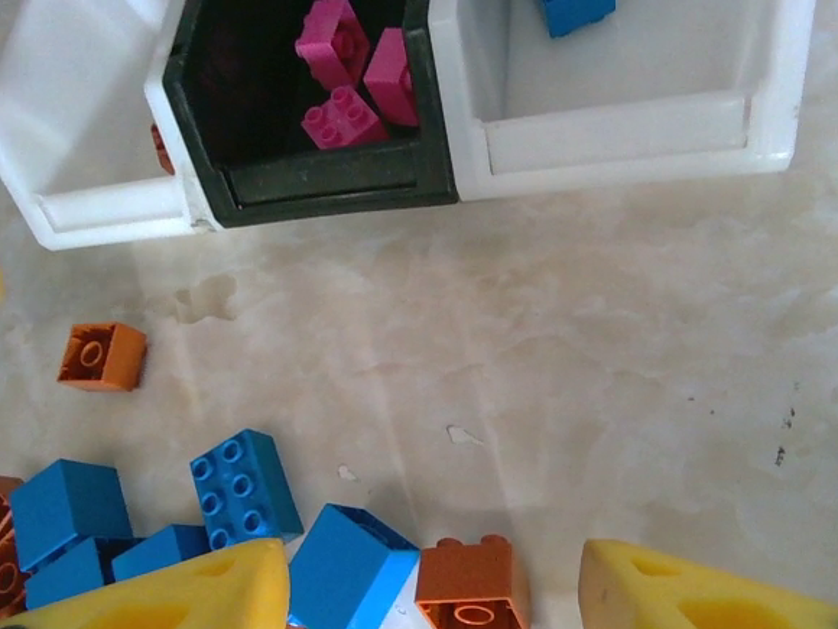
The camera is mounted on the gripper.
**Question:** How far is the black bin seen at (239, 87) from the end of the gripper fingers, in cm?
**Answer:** Around 26.1 cm, I'd say.

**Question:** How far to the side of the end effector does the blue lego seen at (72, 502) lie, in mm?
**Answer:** Roughly 158 mm left.

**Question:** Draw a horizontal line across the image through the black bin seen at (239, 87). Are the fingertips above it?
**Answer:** No.

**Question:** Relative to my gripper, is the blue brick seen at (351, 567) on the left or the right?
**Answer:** The blue brick seen at (351, 567)? left.

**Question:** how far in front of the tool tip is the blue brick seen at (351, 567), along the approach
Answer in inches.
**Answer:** 3.0 in more.

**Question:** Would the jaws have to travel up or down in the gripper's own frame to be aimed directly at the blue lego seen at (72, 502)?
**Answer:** The gripper should go down.

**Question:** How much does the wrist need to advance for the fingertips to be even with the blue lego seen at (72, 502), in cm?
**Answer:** 12.7 cm.

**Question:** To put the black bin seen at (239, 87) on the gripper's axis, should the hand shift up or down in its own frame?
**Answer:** Shift up.

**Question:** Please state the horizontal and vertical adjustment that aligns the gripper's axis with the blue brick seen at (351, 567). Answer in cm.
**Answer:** Shift 2.7 cm left and 7.9 cm down.

